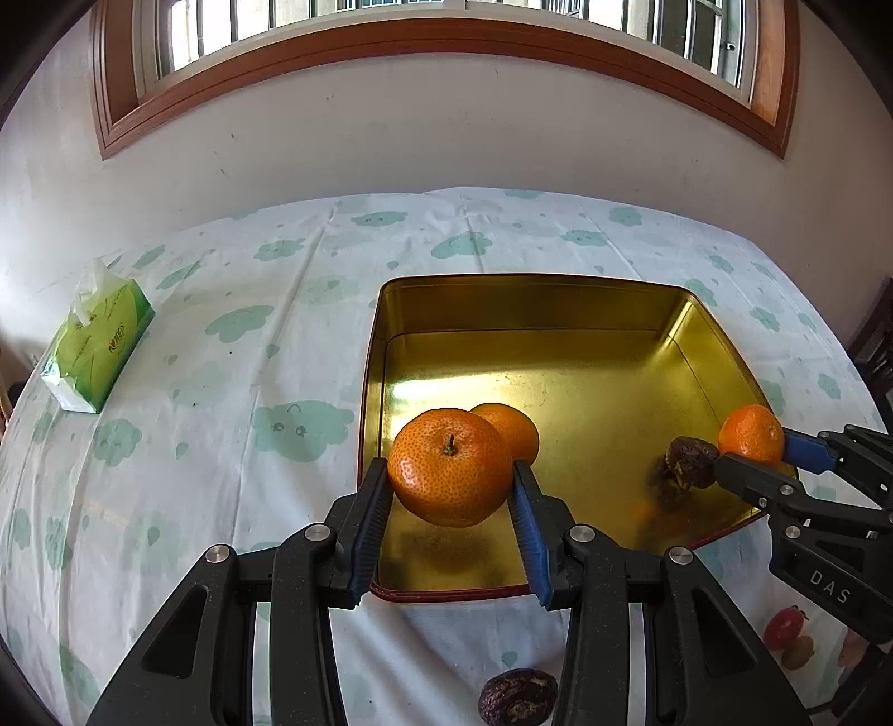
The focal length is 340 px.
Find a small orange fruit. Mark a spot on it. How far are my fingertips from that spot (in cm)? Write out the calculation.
Where the fingertips would meet: pixel (449, 467), depth ≈ 13.1 cm
Small orange fruit: pixel (447, 462), depth ≈ 10.0 cm
Forward = object depth − fingertip depth = 10.0 − 13.1 = -3.1 cm
Right of the fingertips ≈ 0.0 cm
Down from the fingertips ≈ -1.0 cm
Distance = √(forward² + right² + down²) = √((-3.1)² + 0.0² + (-1.0)²) = 3.3 cm
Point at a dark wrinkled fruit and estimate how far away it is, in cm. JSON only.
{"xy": [690, 457], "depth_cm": 15.7}
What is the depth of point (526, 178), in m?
0.52
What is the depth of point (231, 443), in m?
0.18
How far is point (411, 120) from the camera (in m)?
0.44
